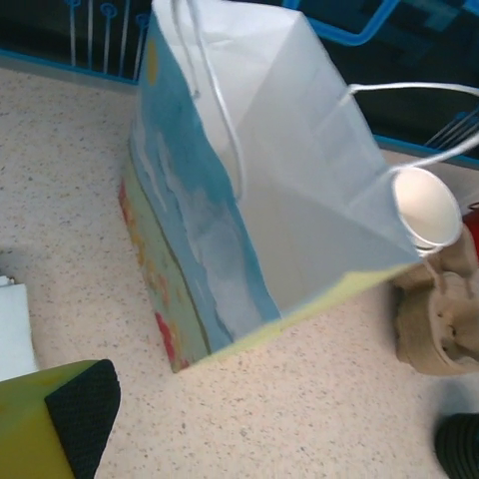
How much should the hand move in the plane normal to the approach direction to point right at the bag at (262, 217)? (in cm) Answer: left: 4.5 cm, down: 9.3 cm
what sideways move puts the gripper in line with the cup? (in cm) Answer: right: 13.3 cm
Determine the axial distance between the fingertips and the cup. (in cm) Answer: 33.3 cm
